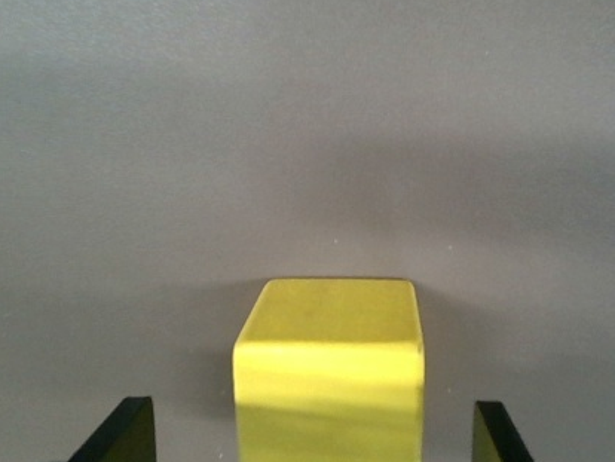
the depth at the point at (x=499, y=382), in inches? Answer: It's 7.8 inches away.
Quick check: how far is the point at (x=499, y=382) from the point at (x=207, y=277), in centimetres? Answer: That's roughly 10.8 centimetres.
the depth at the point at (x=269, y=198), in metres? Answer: I'd estimate 0.190 metres.
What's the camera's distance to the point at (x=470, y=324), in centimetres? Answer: Its depth is about 19.5 centimetres.
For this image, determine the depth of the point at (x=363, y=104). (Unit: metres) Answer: The camera is 0.178 metres from the point at (x=363, y=104).
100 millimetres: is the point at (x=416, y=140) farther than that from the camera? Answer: Yes.
